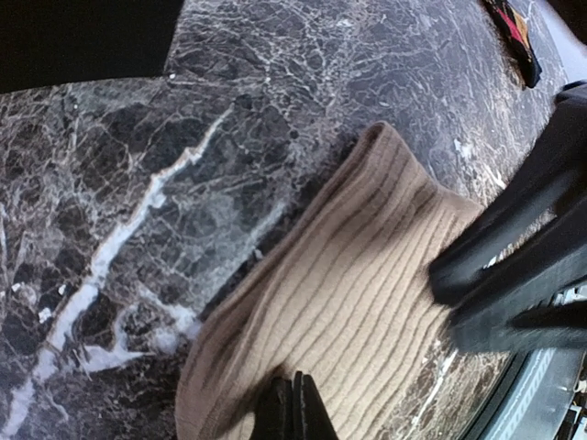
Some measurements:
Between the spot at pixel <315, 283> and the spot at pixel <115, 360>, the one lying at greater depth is the spot at pixel <315, 283>.
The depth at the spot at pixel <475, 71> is 17 cm.
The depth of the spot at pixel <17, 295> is 7 cm.
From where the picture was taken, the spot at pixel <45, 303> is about 7 cm away.
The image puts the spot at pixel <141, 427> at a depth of 8 cm.
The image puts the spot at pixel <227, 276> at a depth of 10 cm.
